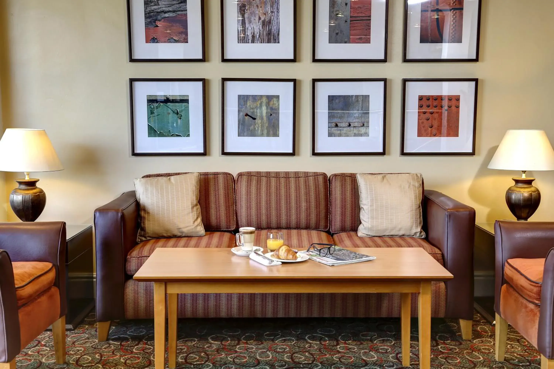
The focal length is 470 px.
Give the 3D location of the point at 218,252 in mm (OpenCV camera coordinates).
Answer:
(-295, 345, 2375)

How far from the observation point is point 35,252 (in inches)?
94.1

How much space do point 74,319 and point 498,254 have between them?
247 cm

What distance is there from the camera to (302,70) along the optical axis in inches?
141

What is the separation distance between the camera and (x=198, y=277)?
198 cm

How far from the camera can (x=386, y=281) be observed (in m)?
2.04

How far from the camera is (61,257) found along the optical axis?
2414mm

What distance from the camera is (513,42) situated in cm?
354

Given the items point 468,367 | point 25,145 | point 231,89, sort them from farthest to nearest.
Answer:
point 231,89
point 25,145
point 468,367

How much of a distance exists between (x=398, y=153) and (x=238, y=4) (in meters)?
1.65

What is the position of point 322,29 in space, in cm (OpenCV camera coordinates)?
(34, -116, 352)

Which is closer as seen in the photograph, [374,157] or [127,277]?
[127,277]

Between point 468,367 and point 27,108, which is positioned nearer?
point 468,367

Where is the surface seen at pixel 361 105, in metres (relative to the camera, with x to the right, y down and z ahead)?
(0.64, -0.60, 3.59)

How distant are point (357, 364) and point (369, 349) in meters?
0.20

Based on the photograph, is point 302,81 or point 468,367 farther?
point 302,81

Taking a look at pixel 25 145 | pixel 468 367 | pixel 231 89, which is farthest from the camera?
pixel 231 89

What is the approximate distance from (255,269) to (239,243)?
455 millimetres

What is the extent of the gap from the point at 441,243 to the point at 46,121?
115 inches

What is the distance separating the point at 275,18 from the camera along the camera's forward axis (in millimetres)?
3506

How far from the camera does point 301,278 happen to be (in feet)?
6.48

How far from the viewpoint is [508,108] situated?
3.59 m

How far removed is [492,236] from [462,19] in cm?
165
